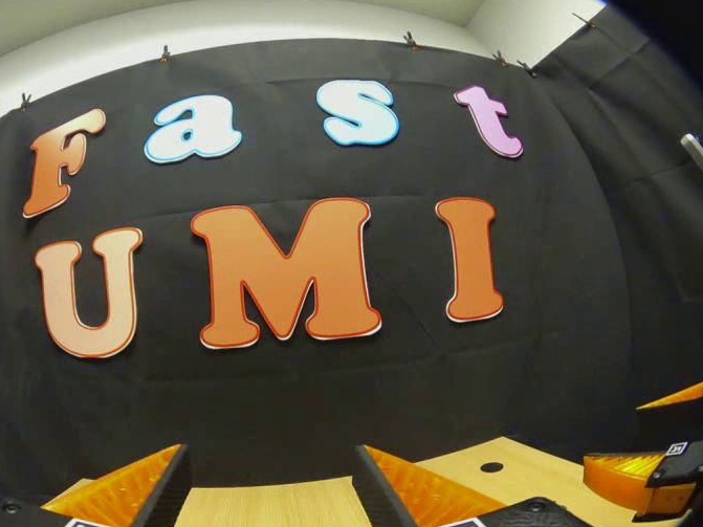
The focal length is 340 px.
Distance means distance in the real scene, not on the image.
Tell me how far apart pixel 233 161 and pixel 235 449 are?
0.766m

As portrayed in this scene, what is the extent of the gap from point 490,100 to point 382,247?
75.6cm

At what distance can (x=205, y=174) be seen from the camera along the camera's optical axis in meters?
0.720

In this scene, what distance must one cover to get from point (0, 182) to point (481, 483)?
1.613 meters

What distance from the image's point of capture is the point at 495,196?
86.2cm

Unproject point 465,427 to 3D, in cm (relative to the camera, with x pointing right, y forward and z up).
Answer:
(31.6, 72.5, -44.9)

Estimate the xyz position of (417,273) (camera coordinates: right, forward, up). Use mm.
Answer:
(153, 763, -24)

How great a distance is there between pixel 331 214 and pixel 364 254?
0.123m

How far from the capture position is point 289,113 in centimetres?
80.1

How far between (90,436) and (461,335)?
0.951 m

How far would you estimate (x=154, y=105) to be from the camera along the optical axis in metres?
0.746

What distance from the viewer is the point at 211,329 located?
2.087 feet

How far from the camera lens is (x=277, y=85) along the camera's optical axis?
0.820 metres

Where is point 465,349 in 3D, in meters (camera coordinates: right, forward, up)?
(0.284, 0.754, -0.221)

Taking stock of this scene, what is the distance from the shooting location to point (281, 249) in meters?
0.714

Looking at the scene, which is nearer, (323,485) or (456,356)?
(323,485)

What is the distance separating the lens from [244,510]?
47.8 centimetres

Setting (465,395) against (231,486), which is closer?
(231,486)

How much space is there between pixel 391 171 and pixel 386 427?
68.7 cm

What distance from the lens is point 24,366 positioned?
1.659 ft
